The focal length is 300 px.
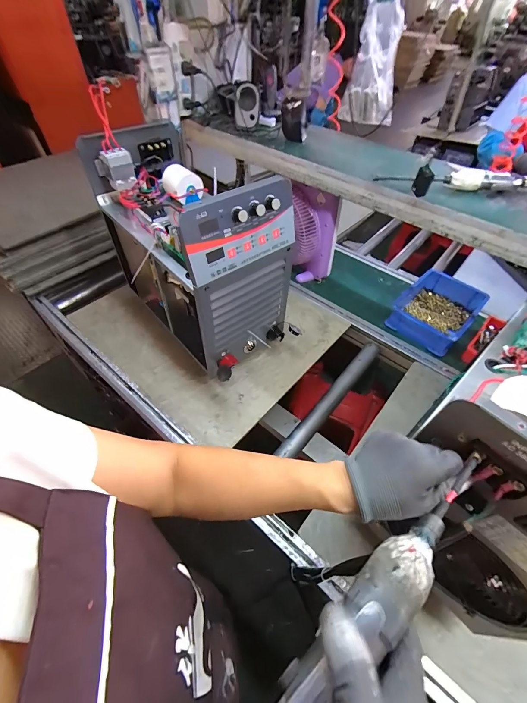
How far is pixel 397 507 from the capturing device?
0.970 feet

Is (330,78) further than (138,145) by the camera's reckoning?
Yes

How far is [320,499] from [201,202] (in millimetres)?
470

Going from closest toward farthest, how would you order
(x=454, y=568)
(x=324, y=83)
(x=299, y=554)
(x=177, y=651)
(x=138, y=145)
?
(x=177, y=651)
(x=454, y=568)
(x=299, y=554)
(x=138, y=145)
(x=324, y=83)

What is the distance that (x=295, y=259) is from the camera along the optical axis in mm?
1121

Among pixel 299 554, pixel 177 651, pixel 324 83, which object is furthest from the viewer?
pixel 324 83

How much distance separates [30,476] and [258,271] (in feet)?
1.787

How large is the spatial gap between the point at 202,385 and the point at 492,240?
759 millimetres

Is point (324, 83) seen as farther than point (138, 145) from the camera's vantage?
Yes

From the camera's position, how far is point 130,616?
0.637 ft

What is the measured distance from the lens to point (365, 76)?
2.889 ft

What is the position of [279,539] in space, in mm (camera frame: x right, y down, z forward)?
(32, 377, 611)

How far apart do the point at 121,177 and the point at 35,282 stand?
52.4 centimetres

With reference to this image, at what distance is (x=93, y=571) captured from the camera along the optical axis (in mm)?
193

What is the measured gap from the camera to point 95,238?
41.81 inches

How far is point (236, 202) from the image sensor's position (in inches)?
21.26

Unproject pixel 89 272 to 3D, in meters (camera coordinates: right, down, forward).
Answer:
(-0.617, -0.281, 1.079)

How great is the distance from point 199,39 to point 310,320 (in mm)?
842

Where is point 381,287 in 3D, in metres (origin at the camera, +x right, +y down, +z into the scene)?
(0.452, -0.244, 1.166)

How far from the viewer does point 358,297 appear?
1.072 metres

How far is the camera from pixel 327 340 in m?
0.949

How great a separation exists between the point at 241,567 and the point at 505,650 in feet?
2.968
